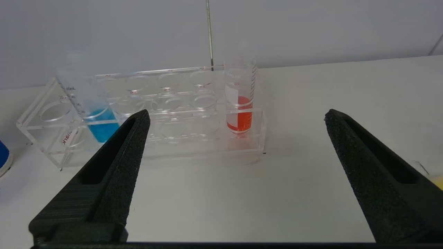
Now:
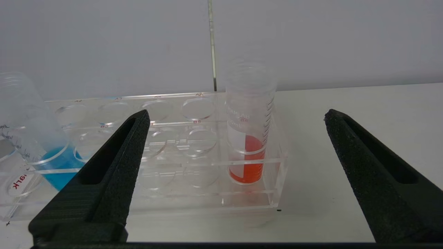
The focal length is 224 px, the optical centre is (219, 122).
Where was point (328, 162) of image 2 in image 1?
[304, 121]
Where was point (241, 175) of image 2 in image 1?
[235, 124]
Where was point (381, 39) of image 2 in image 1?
[349, 22]
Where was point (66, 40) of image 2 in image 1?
[86, 28]
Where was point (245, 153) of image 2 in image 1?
[238, 105]
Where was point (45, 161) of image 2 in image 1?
[93, 116]
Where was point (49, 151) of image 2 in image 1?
[94, 111]
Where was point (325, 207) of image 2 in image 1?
[300, 152]
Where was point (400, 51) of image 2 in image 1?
[366, 31]
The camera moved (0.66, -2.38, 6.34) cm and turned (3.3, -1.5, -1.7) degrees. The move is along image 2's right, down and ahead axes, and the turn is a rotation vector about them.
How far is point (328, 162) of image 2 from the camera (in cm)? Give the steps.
Match in image 1: (304, 121)
Lens distortion: small
With the camera's turn undone = (304, 121) rotated by (-3.3, 1.5, 1.7) degrees = (311, 137)
Disparity in y = 137 - 162 = -25 px
Pixels from centre = 137 - 122 = 15 px
Depth = (focal length * move down - pixels from centre * move ahead) / disparity = (224 * (-2.38) - 15 * 6.34) / (-25) = (-533.12 - 95.1) / (-25) = -628.22 / (-25) = 25.1 cm
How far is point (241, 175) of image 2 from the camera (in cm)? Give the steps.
Match in image 1: (235, 124)
Lens distortion: small
With the camera's turn undone = (235, 124) rotated by (-3.3, 1.5, 1.7) degrees = (241, 138)
Disparity in y = 138 - 175 = -37 px
Pixels from centre = 138 - 122 = 16 px
Depth = (focal length * move down - pixels from centre * move ahead) / disparity = (224 * (-2.38) - 16 * 6.34) / (-37) = (-533.12 - 101.44) / (-37) = -634.56 / (-37) = 17.2 cm
